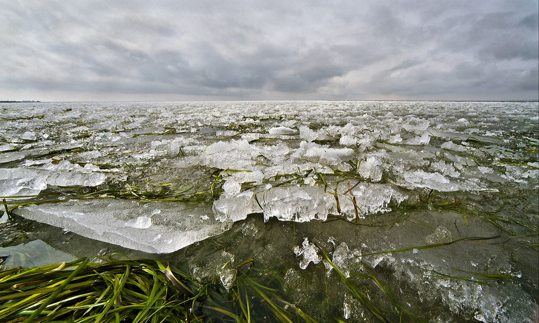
The depth of the ice chunk near 130,223 is sixty-three centimetres.
The picture puts the spot at 371,206 at a depth of sixty-nine centimetres.
Taking depth into account, the spot at 402,267 and the ice chunk near 130,223 are sixty-six centimetres apart.
Straight-line distance, the spot at 371,206 to the spot at 304,222: twenty centimetres.
Of the spot at 402,267 and the spot at 304,222, the shallower in depth is the spot at 402,267.
